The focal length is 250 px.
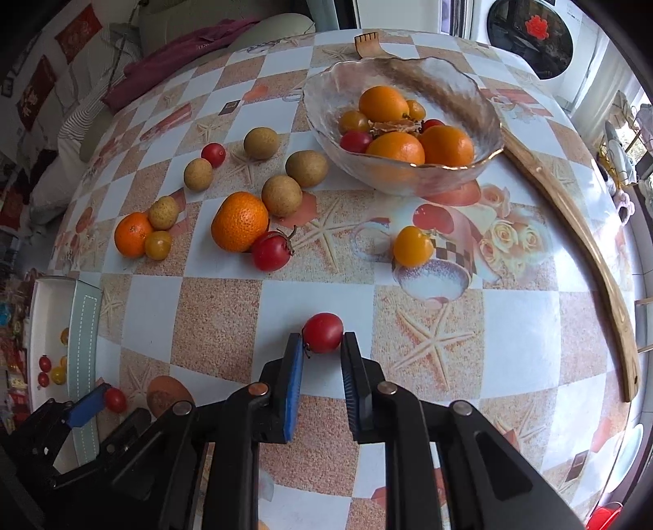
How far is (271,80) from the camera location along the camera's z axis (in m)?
0.218

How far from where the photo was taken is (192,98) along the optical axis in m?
0.246

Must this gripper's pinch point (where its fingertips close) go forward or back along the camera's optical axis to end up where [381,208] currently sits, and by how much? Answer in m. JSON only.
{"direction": "forward", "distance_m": 0.020}

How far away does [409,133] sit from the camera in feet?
0.431

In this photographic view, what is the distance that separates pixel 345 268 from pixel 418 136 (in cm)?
9.6

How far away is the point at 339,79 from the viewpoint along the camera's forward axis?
0.138 metres

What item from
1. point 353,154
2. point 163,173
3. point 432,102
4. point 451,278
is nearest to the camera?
point 353,154

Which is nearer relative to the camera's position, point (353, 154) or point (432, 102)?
point (353, 154)

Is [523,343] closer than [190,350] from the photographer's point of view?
Yes

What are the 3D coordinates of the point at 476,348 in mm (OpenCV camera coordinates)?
(87, 39, 116)

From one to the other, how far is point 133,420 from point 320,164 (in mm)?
218

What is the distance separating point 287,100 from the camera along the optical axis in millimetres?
199

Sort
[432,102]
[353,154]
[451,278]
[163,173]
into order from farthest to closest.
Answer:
1. [163,173]
2. [432,102]
3. [451,278]
4. [353,154]

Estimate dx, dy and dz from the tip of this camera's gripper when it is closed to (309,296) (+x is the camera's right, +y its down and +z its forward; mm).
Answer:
(-7, -26, 13)

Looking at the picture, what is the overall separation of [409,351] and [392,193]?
0.092m

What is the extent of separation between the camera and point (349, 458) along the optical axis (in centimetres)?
11.2

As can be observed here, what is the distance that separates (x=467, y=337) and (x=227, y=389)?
0.467 feet

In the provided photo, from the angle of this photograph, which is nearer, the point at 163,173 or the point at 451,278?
the point at 451,278

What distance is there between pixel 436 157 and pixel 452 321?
0.094 m

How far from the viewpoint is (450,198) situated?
14.3cm

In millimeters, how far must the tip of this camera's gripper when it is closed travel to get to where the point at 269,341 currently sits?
31

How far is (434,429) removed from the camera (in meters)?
0.061

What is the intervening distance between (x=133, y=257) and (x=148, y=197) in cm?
7.4

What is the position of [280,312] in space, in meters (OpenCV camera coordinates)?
(-0.023, 0.020, 0.142)

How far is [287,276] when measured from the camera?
147mm

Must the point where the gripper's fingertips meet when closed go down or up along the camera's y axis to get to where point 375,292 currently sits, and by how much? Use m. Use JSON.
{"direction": "up", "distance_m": 0.029}

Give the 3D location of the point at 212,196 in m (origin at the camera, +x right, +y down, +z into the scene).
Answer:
(-0.085, -0.065, 0.178)
